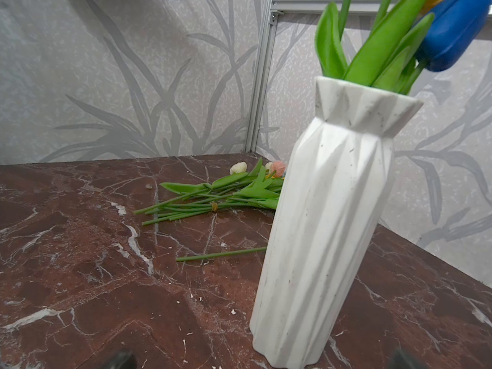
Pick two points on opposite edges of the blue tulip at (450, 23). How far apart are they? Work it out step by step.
Real size ≈ 3.0 cm
Endpoints: (431, 9), (472, 40)
Size in pixels = √((472 - 431)² + (40 - 9)²) = 51 px
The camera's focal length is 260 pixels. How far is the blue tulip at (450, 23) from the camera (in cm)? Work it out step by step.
Distance = focal length · real size / size in pixels = 260 · 3.0 / 51 = 15.3 cm
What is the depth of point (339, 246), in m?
0.19
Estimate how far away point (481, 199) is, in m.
0.47
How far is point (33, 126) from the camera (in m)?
0.55
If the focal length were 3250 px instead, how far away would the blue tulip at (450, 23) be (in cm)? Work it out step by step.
Distance = focal length · real size / size in pixels = 3250 · 3.0 / 51 = 191.2 cm
